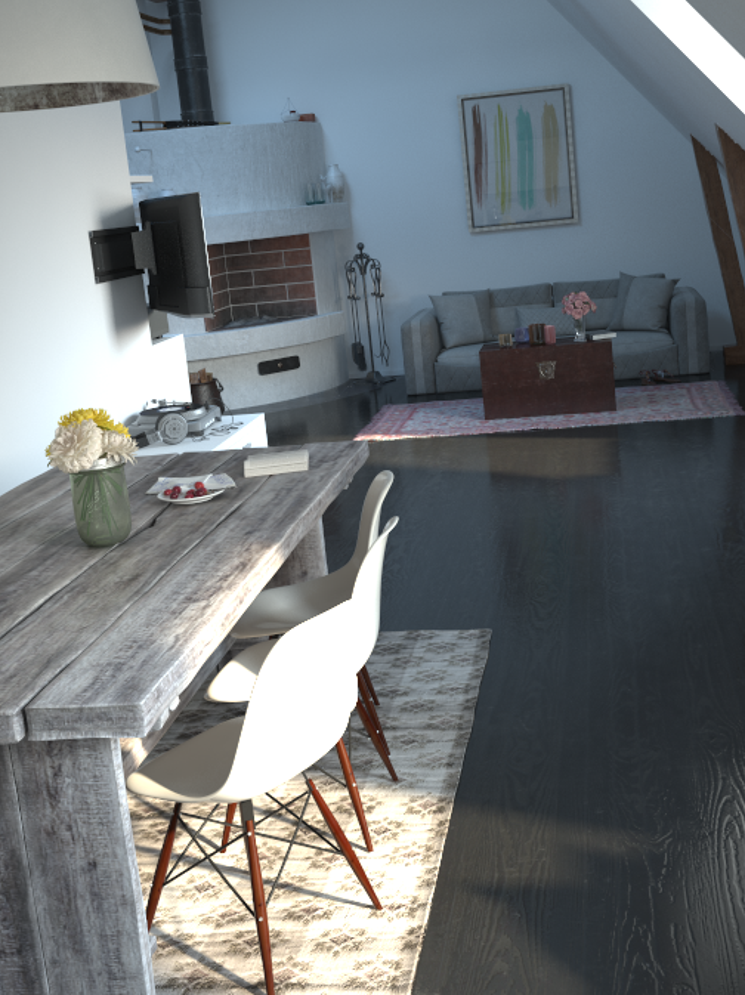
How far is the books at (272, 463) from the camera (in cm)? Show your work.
Endpoints: (243, 466), (308, 459)
Real size ≈ 21.3 cm
Apparent size = √((308 - 243)² + (466 - 459)²) = 65 px
Focal length ≈ 1310 px
Depth = focal length × real size / apparent size = 1310 × 21.3 / 65 = 429.3 cm
